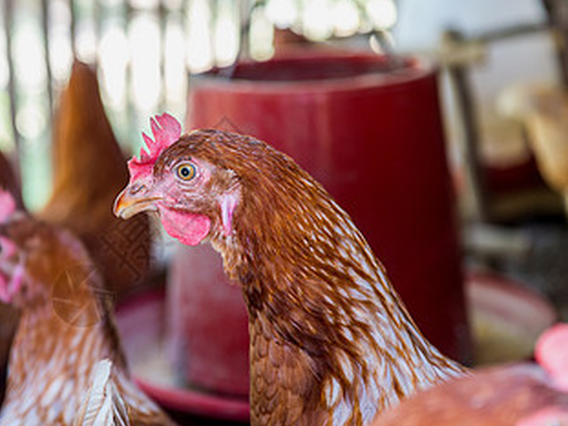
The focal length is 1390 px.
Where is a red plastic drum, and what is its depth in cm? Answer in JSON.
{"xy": [362, 176], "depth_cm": 152.2}
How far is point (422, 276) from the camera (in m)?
1.58
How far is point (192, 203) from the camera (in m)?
1.08
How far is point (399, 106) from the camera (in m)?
1.52
